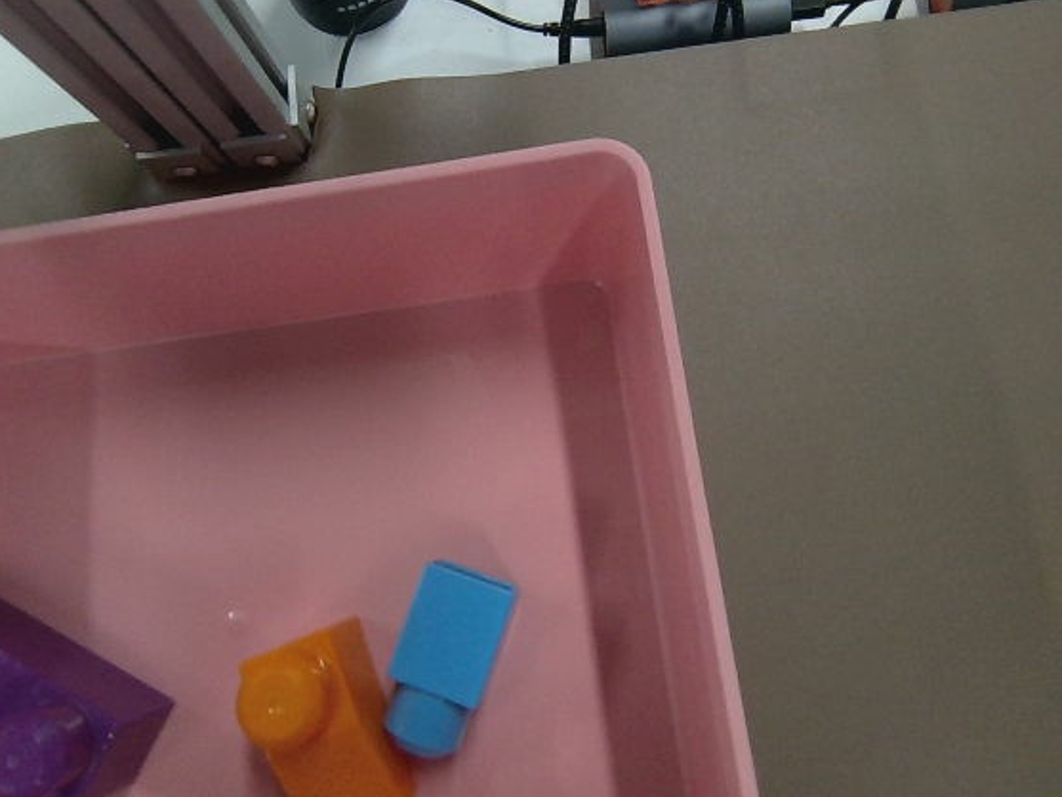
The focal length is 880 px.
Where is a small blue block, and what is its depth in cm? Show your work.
Position in the image: (454, 630)
Endpoints: (411, 751), (474, 573)
Apparent size = √((474 - 411)² + (751 - 573)²) = 189 px
Physical size ≈ 5.9 cm
Distance from the camera = focal length · physical size / apparent size = 880 · 5.9 / 189 = 27.5 cm
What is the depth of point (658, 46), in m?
0.456
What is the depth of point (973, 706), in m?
0.299
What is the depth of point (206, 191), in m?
0.361
